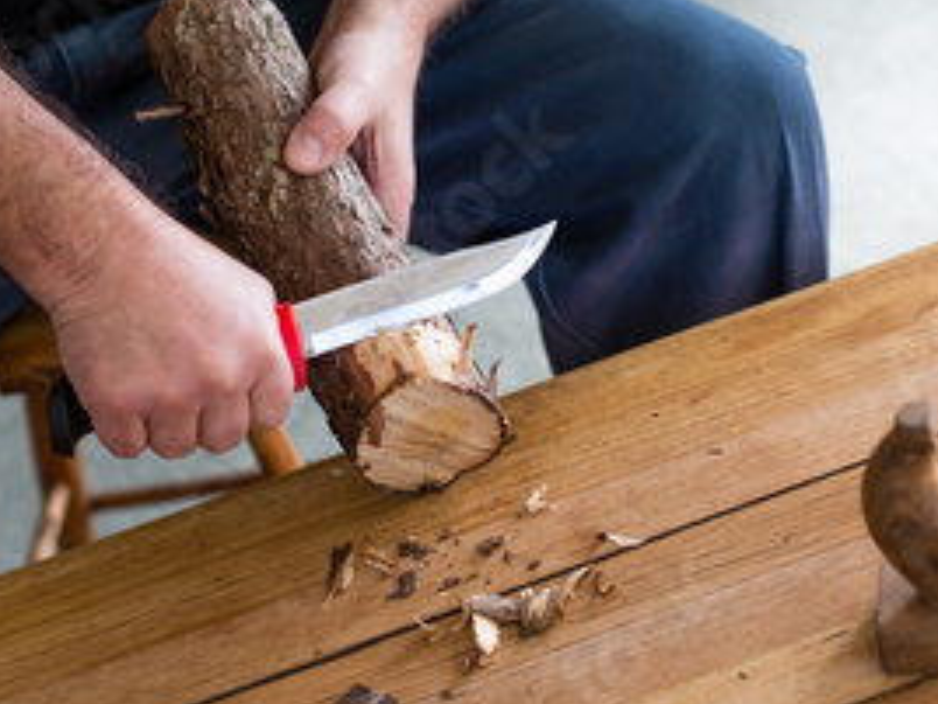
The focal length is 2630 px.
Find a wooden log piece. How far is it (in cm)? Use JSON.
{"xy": [316, 239], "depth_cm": 125.9}
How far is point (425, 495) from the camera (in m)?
1.204
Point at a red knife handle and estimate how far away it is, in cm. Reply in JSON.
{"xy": [82, 422], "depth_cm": 125.0}
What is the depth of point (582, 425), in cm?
121.2
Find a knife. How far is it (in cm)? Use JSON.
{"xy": [358, 313], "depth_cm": 118.4}
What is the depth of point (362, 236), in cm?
126.1
